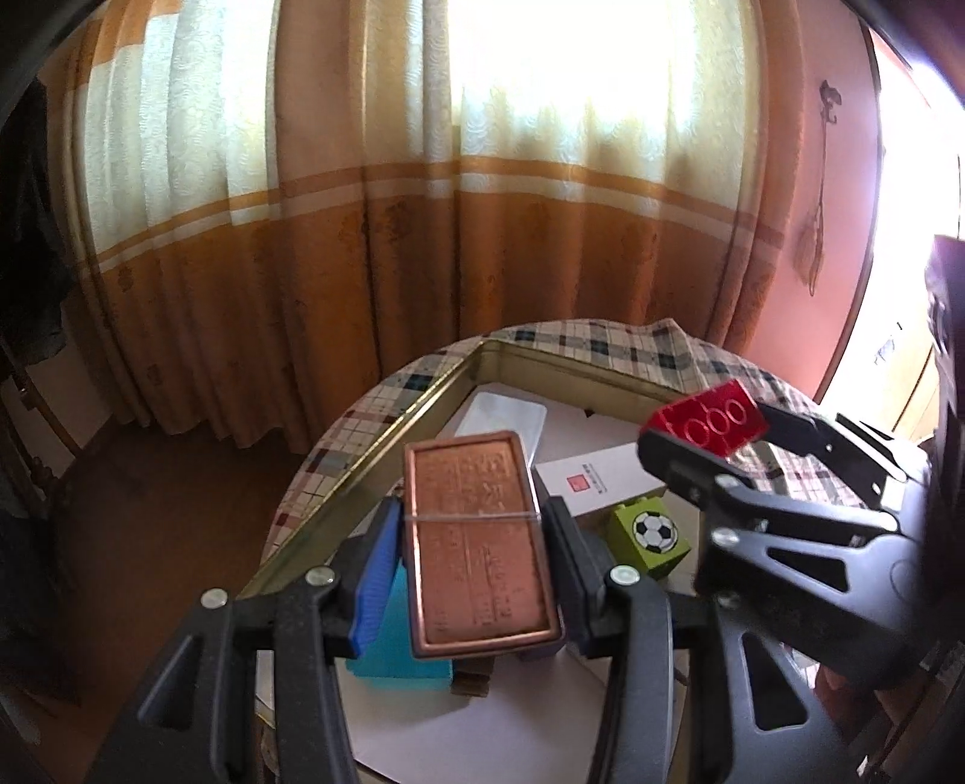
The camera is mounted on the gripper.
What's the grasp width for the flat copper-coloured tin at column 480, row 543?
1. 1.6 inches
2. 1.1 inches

1

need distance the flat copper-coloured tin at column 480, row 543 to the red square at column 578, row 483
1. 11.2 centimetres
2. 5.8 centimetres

1

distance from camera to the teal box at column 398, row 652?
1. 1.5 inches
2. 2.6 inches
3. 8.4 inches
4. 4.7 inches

4

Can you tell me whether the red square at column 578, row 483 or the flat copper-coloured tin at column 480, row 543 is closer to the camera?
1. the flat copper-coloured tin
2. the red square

1

